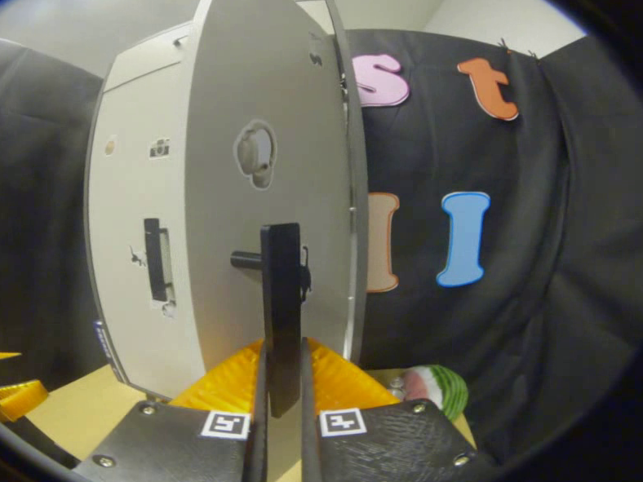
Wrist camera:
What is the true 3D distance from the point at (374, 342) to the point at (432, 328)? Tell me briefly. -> Roughly 208 mm in a straight line.
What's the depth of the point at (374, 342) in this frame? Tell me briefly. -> Approximately 848 mm.
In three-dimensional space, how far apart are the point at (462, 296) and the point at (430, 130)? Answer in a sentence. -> My estimate is 594 mm.
